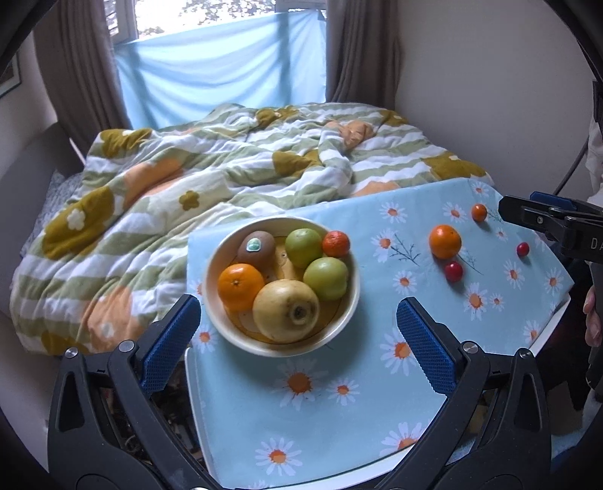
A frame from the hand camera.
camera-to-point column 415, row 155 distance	81.7 centimeters
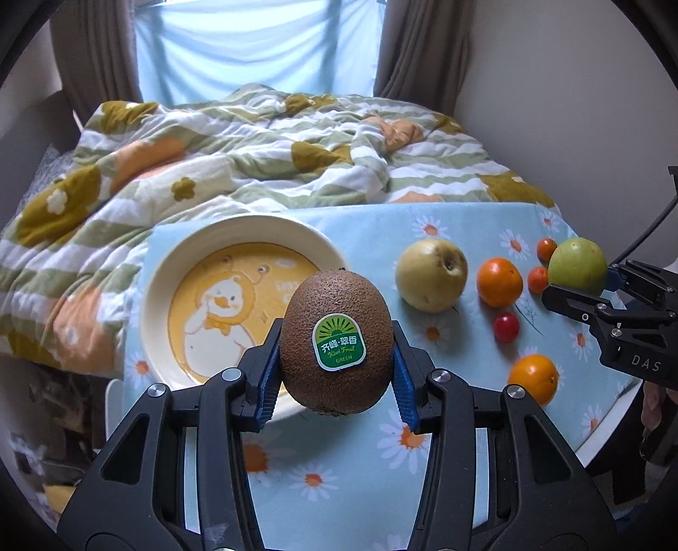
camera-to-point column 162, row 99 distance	99.9 centimeters
